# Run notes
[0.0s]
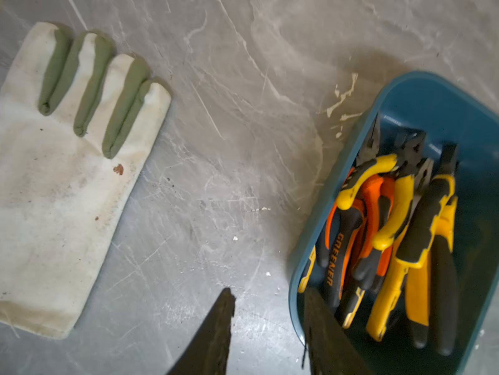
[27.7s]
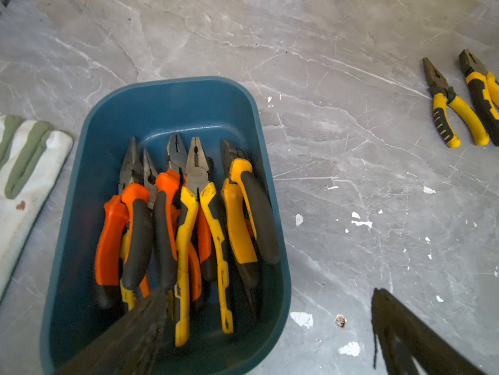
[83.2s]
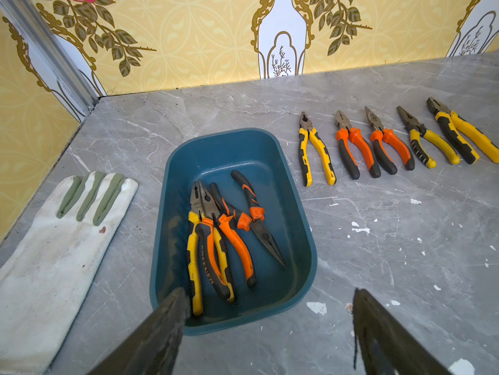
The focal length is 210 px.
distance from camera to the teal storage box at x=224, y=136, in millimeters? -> 329 mm
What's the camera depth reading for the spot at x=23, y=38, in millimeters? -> 470 mm
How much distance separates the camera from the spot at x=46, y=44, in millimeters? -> 491 mm
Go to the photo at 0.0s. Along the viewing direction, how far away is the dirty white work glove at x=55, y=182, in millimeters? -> 208 mm
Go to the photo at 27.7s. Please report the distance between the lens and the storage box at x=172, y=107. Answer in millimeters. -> 248 mm
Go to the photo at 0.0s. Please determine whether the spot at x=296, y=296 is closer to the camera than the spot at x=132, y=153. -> Yes
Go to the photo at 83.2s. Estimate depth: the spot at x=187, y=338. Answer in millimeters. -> 237 mm
